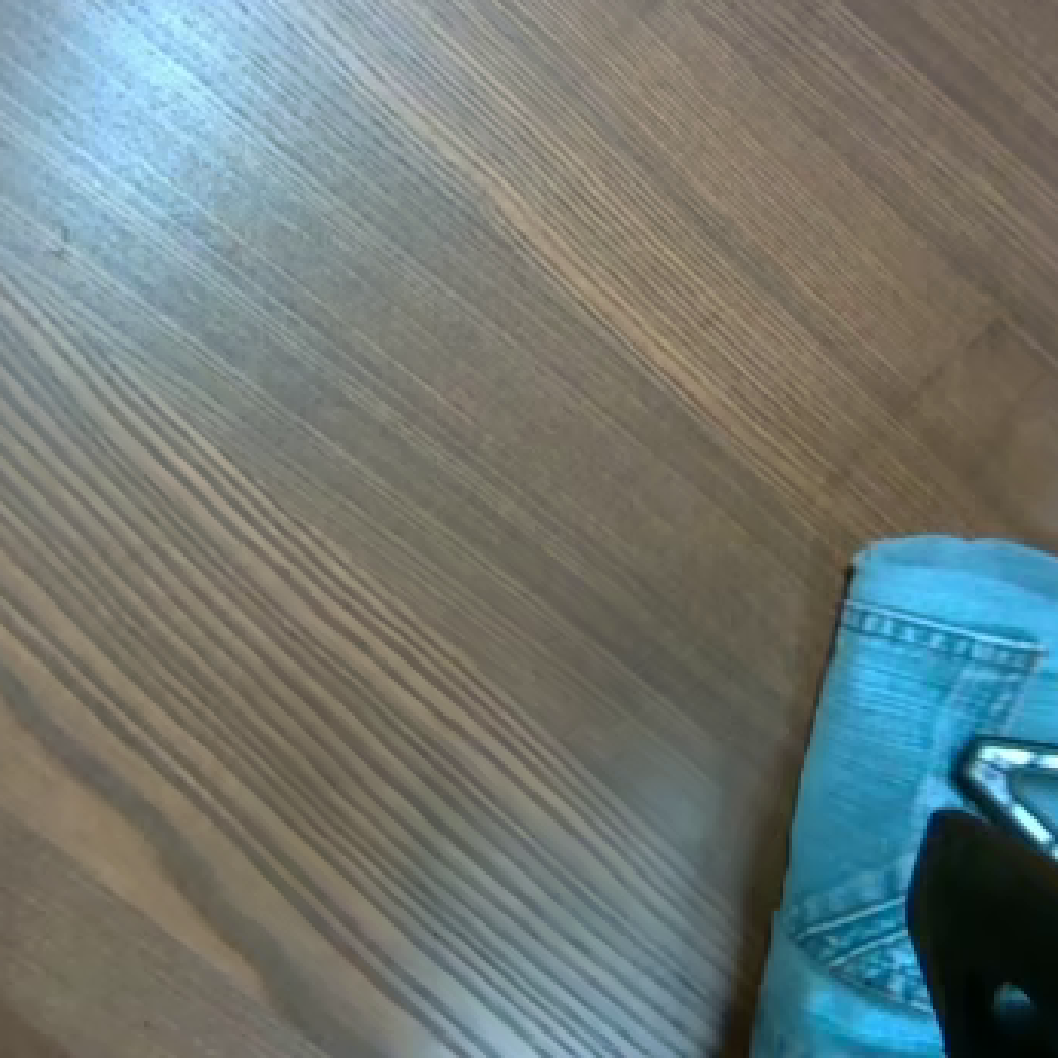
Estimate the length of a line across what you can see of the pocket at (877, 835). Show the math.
Real span ≈ 12.7 cm
Edges: (833, 975), (944, 626)
Span in the image = √((944 - 833)² + (975 - 626)²) = 366 px
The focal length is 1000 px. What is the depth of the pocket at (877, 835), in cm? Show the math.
Depth = focal length × real span / span in the image = 1000 × 12.7 / 366 = 34.7 cm
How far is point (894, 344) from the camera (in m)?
0.357
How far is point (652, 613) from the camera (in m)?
0.364
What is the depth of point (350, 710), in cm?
36.2
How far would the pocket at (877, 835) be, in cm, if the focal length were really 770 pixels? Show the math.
Depth = focal length × real span / span in the image = 770 × 12.7 / 366 = 26.7 cm
